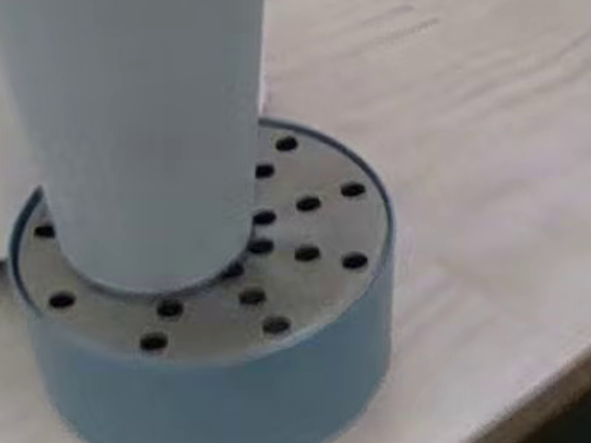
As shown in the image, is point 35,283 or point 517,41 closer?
point 35,283

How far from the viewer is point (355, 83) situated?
0.47 meters

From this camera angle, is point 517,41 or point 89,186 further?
point 517,41

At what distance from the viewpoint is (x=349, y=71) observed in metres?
0.47

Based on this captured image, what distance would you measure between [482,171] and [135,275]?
0.18m

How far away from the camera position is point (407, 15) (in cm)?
50.9

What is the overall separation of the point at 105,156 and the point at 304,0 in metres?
0.30

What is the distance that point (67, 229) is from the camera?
0.28 meters

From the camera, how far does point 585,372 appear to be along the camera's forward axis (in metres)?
0.34

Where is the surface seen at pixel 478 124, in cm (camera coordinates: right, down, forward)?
(7.6, -4.1, 43.4)

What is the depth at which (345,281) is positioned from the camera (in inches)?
11.40

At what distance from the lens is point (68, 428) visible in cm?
30.7

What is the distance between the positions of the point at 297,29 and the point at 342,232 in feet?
0.72

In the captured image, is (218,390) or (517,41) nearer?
(218,390)

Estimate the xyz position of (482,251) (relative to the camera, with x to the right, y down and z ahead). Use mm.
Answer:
(68, 12, 372)

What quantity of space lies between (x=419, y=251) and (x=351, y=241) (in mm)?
75

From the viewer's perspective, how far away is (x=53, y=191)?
27.4 centimetres

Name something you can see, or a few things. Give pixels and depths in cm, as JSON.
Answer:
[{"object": "round drip tray", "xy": [222, 392], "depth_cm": 27.2}, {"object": "grey-blue cup", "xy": [141, 77], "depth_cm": 23.8}]
